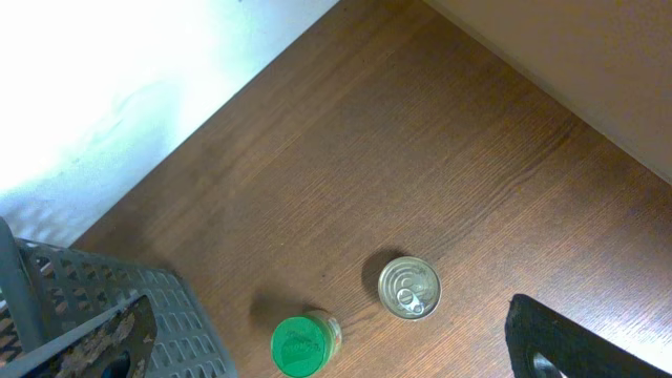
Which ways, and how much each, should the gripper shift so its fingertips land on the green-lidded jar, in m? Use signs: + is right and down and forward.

[-0.035, +0.246, +0.200]

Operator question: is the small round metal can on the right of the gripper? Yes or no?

yes

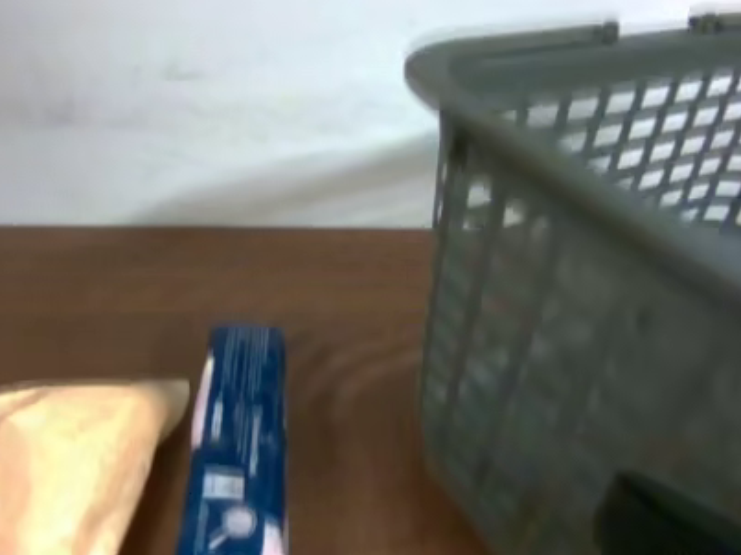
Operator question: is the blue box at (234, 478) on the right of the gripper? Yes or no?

no

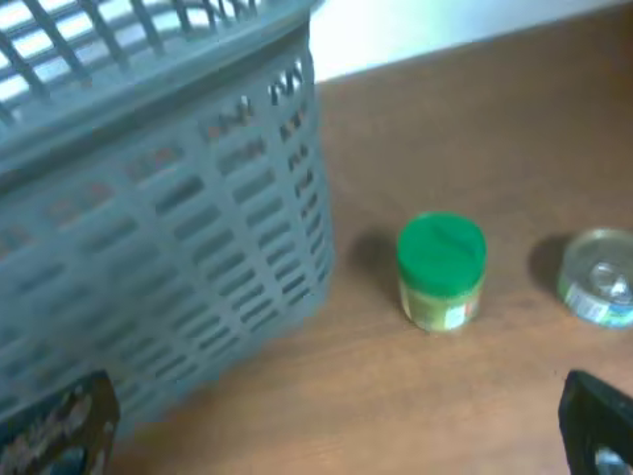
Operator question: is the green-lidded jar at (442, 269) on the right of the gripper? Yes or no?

yes

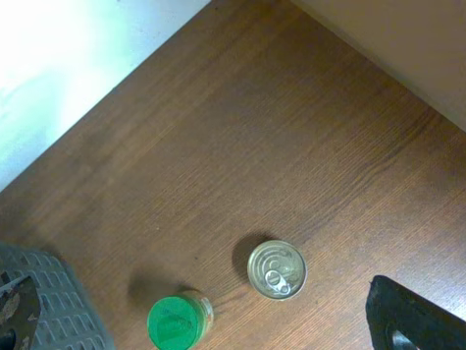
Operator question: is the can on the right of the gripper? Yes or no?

yes

